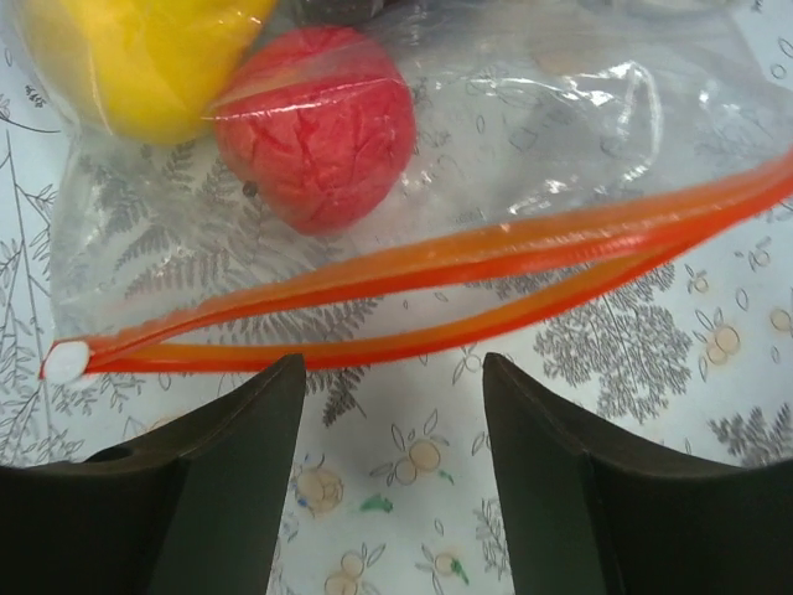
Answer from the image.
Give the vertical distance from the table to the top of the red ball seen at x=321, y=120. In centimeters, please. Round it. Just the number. 5
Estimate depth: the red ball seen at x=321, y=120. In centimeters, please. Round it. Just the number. 15
